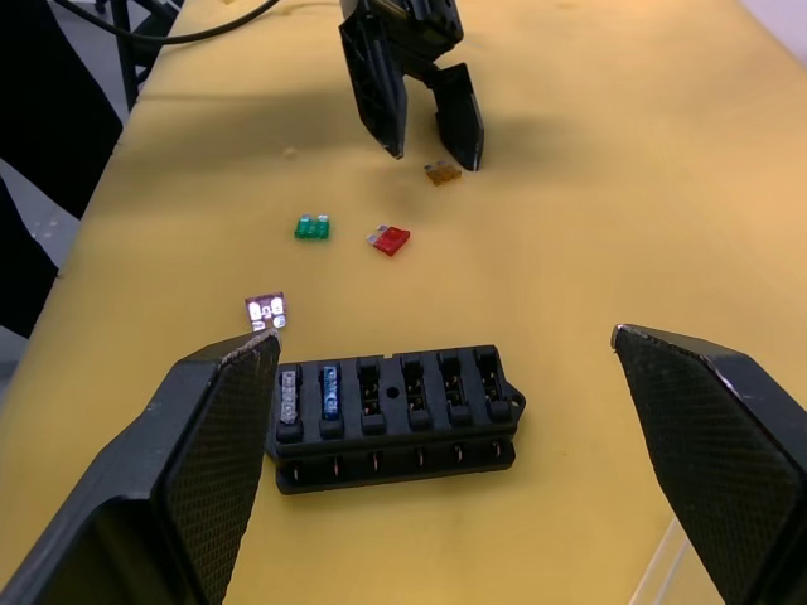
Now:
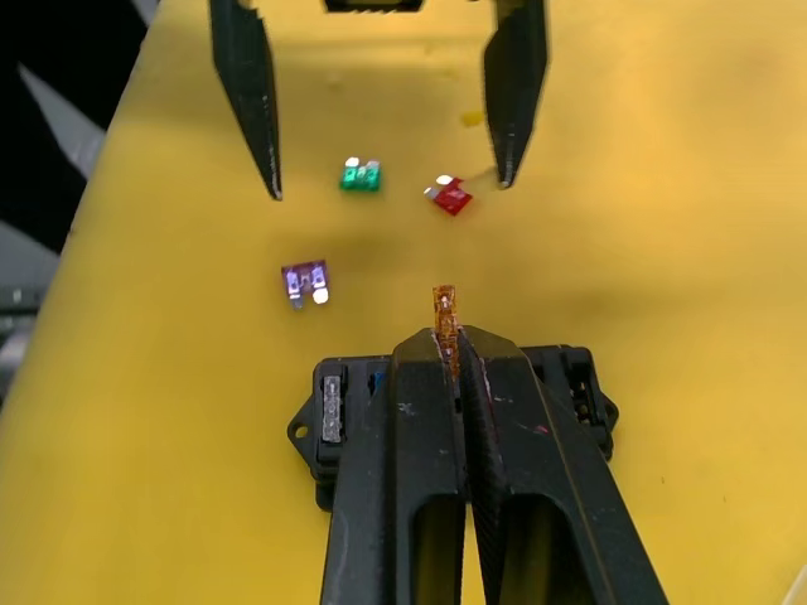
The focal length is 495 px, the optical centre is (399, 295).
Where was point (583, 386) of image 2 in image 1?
[492, 375]
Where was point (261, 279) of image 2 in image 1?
[229, 309]
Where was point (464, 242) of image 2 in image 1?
[399, 276]
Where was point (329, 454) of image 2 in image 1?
[287, 432]
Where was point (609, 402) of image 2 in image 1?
[517, 393]
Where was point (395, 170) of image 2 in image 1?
[341, 222]
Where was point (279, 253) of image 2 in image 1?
[244, 289]
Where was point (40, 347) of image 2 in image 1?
[32, 371]
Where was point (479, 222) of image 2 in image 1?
[411, 260]
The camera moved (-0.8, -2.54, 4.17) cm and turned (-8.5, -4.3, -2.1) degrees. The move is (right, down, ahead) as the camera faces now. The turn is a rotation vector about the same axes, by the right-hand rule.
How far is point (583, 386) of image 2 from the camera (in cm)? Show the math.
In image 1: (492, 375)
Lens distortion: small
Without the rotation = (492, 375) rotated by (8.5, 4.3, 2.1) degrees = (528, 306)
Parallax in y = 306 - 386 = -80 px
Pixels from centre = 306 - 295 = 11 px
Depth = (focal length * move down - pixels from centre * move ahead) / parallax = (495 * (-2.54) - 11 * 4.17) / (-80) = (-1257.3 - 45.87) / (-80) = -1303.17 / (-80) = 16.3 cm
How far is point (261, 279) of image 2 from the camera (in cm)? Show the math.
In image 1: (229, 309)
Lens distortion: small
Without the rotation = (229, 309) rotated by (8.5, 4.3, 2.1) degrees = (269, 230)
Parallax in y = 230 - 279 = -49 px
Pixels from centre = 230 - 295 = -65 px
Depth = (focal length * move down - pixels from centre * move ahead) / parallax = (495 * (-2.54) - (-65) * 4.17) / (-49) = (-1257.3 - (-271.05)) / (-49) = -986.25 / (-49) = 20.1 cm
